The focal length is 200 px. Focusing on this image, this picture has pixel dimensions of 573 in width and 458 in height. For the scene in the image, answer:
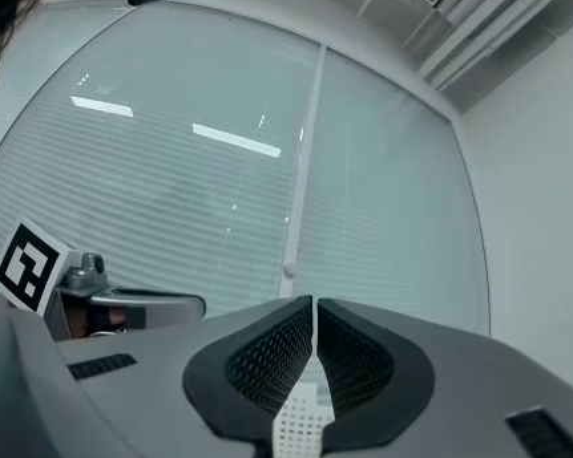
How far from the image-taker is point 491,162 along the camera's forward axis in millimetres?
925

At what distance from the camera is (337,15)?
104.3 cm

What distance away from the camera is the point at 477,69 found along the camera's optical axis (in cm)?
103.9

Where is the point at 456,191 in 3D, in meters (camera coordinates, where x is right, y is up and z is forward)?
(0.954, 0.179, 0.880)

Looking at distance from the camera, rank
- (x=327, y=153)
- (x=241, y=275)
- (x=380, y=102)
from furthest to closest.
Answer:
(x=380, y=102), (x=327, y=153), (x=241, y=275)

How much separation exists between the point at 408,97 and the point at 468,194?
75.5 centimetres

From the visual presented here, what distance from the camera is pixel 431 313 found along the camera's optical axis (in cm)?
63.4

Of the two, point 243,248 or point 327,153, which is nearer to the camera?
point 243,248

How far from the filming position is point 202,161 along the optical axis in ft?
1.762

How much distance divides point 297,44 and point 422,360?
1.251 meters

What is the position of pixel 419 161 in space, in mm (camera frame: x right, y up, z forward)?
(664, 326, 831)

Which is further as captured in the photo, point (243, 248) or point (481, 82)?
point (481, 82)

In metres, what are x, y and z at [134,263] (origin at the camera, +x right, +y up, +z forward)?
(-0.360, -0.092, 0.436)

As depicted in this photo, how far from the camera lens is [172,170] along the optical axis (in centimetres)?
50.7

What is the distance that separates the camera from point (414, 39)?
118.5 cm

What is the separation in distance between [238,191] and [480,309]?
4.048 feet

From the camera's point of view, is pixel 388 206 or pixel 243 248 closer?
pixel 243 248

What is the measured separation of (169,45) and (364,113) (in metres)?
0.930

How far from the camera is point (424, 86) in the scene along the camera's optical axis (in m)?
1.118

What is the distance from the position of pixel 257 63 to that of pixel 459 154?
1.401 metres

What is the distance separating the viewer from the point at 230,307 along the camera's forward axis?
48.1 centimetres

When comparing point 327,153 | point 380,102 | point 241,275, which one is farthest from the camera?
point 380,102

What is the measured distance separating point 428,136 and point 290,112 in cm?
89.7
